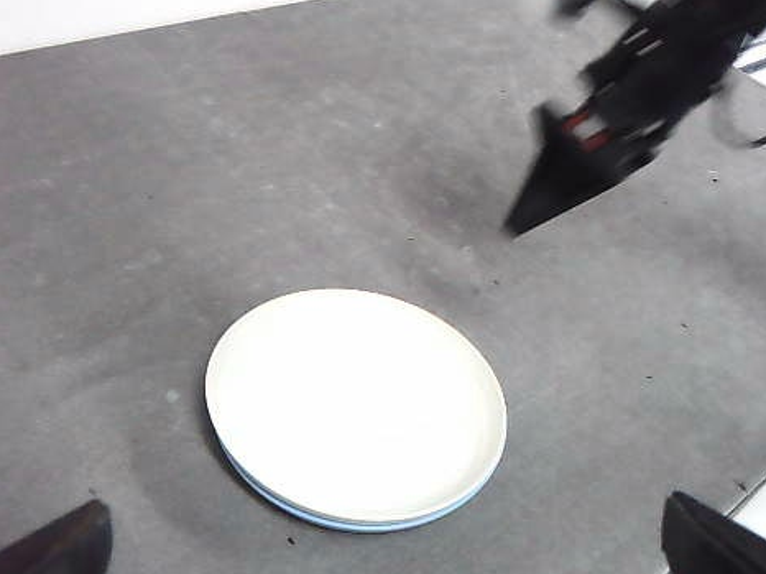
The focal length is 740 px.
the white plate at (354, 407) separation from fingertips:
39.5cm.
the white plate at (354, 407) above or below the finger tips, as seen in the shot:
Above.
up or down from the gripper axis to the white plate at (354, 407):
Down.
